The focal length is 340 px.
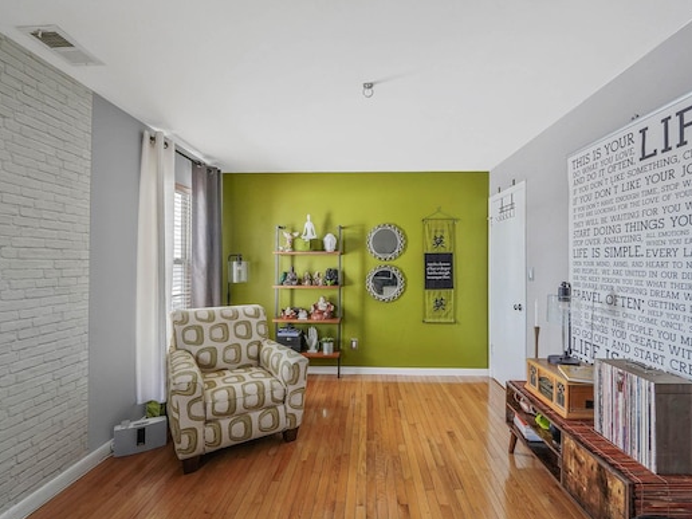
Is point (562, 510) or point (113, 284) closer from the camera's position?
point (562, 510)

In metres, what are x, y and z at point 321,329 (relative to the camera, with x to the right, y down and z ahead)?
(-0.29, 0.85, 4.20)

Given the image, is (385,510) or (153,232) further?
(153,232)

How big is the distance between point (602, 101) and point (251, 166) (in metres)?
3.35

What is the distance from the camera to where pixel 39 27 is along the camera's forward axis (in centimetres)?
165

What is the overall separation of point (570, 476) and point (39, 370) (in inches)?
113

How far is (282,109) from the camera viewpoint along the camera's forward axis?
2465 millimetres

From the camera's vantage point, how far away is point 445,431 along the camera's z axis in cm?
274

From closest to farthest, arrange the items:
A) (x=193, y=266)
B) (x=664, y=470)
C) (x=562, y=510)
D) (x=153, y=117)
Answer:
(x=664, y=470) < (x=562, y=510) < (x=153, y=117) < (x=193, y=266)

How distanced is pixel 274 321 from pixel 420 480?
242cm

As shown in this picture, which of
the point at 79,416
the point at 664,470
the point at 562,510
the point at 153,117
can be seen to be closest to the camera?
the point at 664,470

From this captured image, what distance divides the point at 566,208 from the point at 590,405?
1.33m

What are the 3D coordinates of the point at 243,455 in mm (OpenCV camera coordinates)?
(-718, 1377, 2457)

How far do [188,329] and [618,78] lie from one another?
3.44m

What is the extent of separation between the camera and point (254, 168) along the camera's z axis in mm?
4082

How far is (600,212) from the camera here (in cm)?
203

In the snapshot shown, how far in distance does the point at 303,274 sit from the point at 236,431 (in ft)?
6.88

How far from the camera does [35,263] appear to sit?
1.95 m

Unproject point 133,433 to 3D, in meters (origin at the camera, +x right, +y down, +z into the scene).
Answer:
(-1.49, 1.22, 2.47)

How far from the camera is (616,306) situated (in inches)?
75.7

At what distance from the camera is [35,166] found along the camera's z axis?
6.39 ft

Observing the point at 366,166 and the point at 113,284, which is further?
the point at 366,166

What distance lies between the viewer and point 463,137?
9.89 feet
